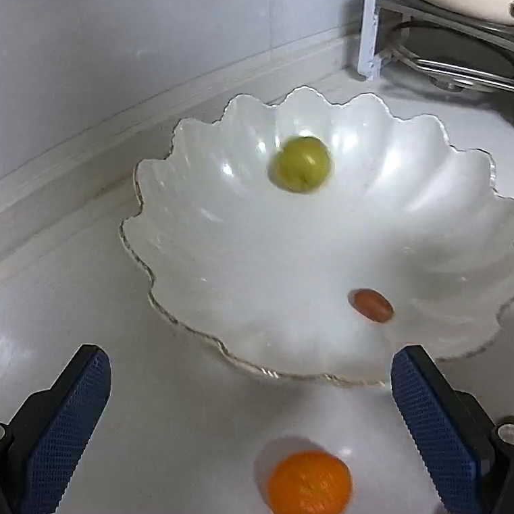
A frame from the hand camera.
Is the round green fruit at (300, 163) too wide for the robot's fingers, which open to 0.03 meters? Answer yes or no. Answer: Yes.
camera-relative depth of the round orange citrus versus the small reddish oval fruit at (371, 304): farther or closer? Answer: Closer.
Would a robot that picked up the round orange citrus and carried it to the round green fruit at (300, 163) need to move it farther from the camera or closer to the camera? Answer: Farther.
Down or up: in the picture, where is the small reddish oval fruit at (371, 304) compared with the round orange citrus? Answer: Up.
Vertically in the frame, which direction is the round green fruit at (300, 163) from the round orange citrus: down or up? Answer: Up.
